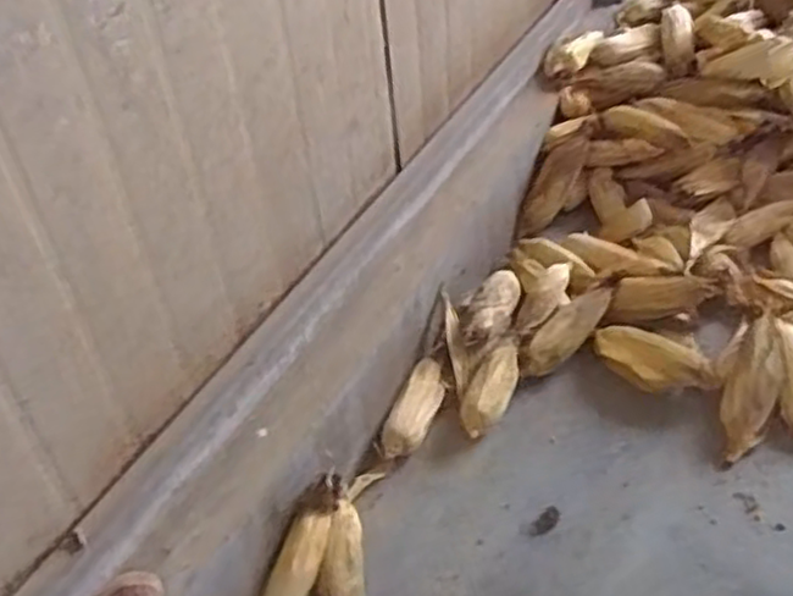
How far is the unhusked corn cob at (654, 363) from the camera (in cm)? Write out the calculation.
Edges: (594, 345), (714, 380)
Real size ≈ 18.8 cm
Size in the image = √((714 − 594)² + (380 − 345)²) = 125 px
Focal length ≈ 830 px
Depth = focal length × real size / size in the image = 830 × 18.8 / 125 = 124.8 cm
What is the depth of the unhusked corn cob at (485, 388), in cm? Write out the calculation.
Edges: (515, 342), (468, 437)
Real size ≈ 15.6 cm
Size in the image = √((515 − 468)² + (437 − 342)²) = 106 px
Depth = focal length × real size / size in the image = 830 × 15.6 / 106 = 122.2 cm
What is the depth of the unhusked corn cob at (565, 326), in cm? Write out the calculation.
Edges: (521, 375), (609, 287)
Real size ≈ 19.5 cm
Size in the image = √((609 − 521)² + (375 − 287)²) = 124 px
Depth = focal length × real size / size in the image = 830 × 19.5 / 124 = 130.5 cm
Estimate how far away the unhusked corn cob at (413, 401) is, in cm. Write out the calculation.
Edges: (439, 362), (388, 459)
Real size ≈ 16.0 cm
Size in the image = √((439 − 388)² + (459 − 362)²) = 110 px
Depth = focal length × real size / size in the image = 830 × 16.0 / 110 = 120.7 cm
